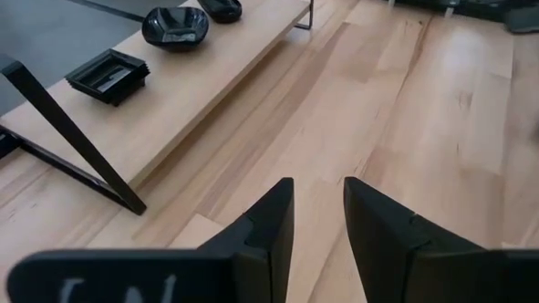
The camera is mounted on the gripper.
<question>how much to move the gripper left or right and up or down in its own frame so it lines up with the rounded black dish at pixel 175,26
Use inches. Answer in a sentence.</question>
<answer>The sideways and vertical offset from the gripper's axis to the rounded black dish at pixel 175,26 is 7 inches to the left and 3 inches up.</answer>
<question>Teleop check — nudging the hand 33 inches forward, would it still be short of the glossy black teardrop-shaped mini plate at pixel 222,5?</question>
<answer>No</answer>
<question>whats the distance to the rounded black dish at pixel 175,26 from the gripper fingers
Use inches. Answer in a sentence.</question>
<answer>The straight-line distance between the gripper tips and the rounded black dish at pixel 175,26 is 15 inches.</answer>
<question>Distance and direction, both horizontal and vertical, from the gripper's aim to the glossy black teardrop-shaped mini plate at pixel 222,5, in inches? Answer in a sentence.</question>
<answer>Depth aside, aligning with the glossy black teardrop-shaped mini plate at pixel 222,5 needs a move of 5 inches to the left and 4 inches up.</answer>
